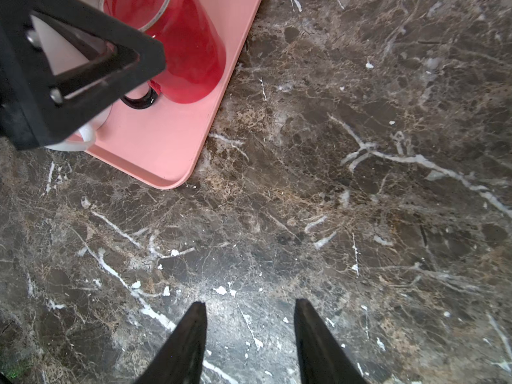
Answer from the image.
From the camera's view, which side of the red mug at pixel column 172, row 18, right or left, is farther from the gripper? left
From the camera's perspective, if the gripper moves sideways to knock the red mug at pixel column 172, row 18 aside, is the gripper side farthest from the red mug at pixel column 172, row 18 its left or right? right
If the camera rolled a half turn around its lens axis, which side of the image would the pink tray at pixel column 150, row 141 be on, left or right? right
